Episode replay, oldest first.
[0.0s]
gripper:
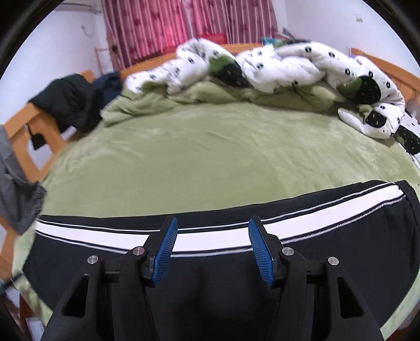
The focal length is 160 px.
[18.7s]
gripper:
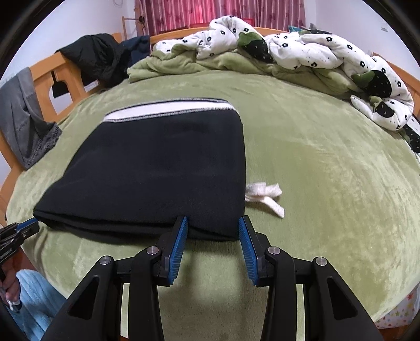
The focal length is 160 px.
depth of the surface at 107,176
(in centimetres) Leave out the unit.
17.3

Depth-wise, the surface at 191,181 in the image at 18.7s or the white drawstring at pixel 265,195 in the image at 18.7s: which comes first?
surface at 191,181 in the image at 18.7s

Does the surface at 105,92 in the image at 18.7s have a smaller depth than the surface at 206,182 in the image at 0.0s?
No

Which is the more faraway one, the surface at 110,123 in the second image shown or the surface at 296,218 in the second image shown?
surface at 110,123 in the second image shown

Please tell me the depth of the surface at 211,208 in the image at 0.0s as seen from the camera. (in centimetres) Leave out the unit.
27.0

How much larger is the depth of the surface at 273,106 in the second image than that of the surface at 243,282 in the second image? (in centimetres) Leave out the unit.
23.2

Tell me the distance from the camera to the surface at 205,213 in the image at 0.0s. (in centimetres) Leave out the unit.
24.5

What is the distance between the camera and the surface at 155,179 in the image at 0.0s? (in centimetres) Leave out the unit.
34.2

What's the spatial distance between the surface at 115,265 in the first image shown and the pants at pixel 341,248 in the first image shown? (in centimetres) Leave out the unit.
25.5

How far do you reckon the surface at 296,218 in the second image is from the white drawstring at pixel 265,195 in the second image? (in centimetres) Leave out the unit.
4.8

